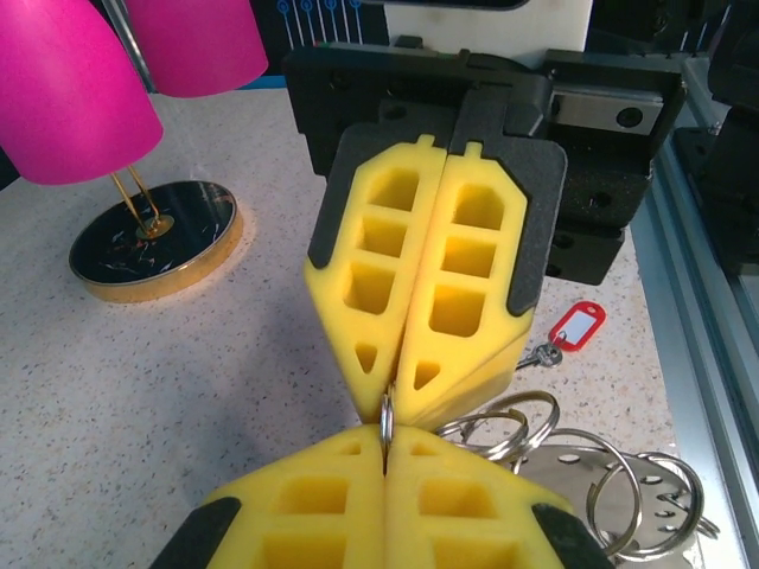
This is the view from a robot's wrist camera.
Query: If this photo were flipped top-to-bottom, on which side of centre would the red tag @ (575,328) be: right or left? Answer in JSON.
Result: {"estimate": "right"}
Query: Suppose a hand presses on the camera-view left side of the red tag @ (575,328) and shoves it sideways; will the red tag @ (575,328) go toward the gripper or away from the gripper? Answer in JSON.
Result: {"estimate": "away from the gripper"}
